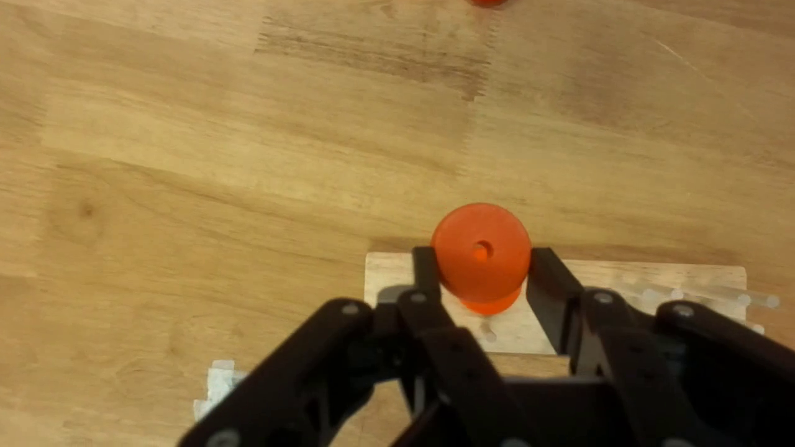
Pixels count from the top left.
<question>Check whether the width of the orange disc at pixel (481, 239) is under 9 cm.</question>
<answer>yes</answer>
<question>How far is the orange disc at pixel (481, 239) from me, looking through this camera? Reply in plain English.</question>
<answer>Close to 17.0 cm.</answer>
